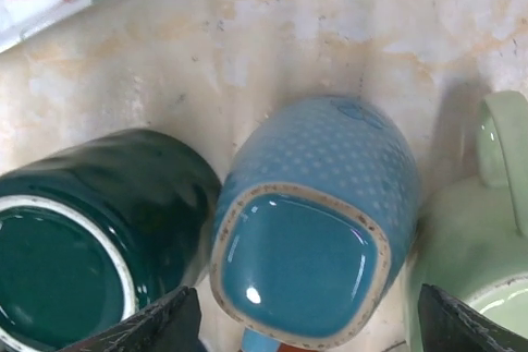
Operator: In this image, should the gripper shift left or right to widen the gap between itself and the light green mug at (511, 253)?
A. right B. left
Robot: B.
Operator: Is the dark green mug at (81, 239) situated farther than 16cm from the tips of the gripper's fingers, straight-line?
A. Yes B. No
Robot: B.
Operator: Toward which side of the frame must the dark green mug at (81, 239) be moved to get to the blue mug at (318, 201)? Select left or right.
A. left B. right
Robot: B.
